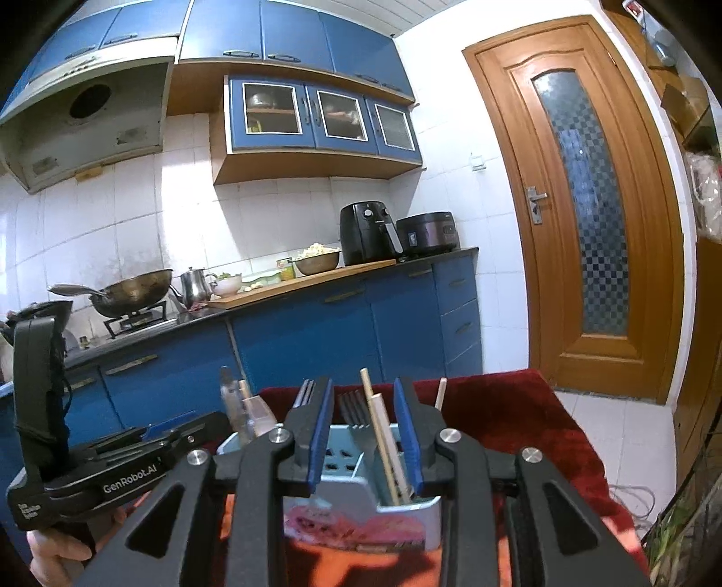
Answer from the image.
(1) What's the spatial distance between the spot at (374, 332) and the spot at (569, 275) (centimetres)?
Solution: roughly 96.0 cm
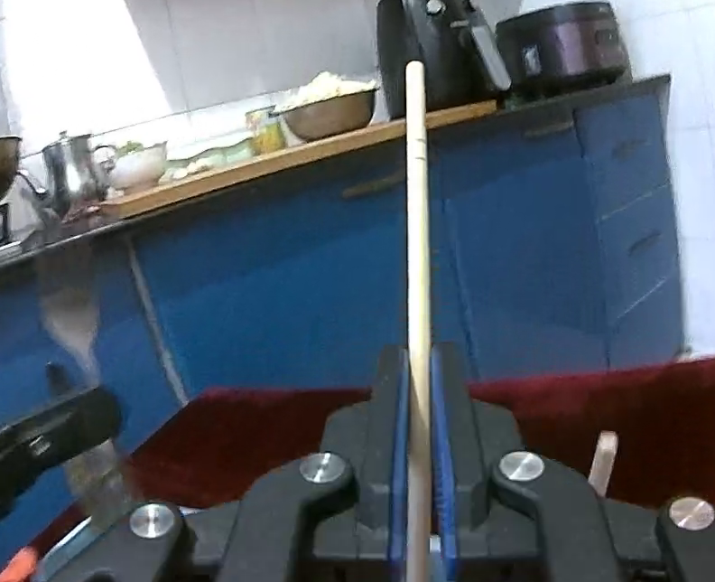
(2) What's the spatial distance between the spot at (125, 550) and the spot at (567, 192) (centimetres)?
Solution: roughly 106.5 cm
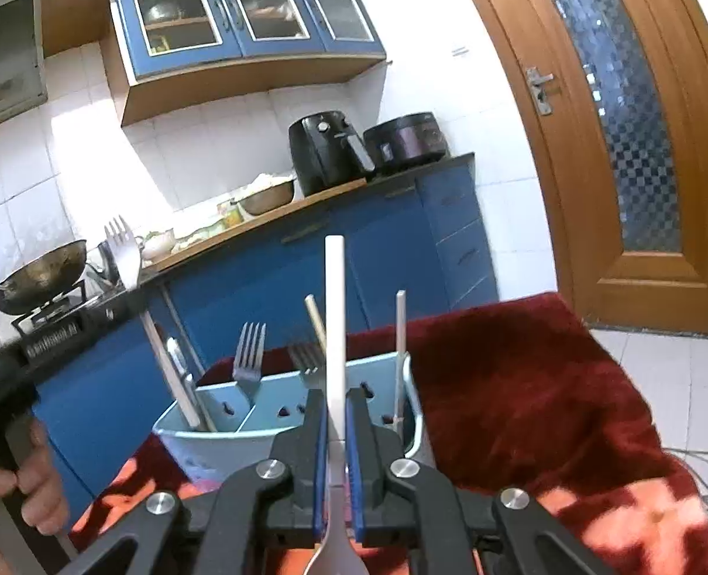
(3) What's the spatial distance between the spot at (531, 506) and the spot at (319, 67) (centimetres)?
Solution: roughly 153.5 cm
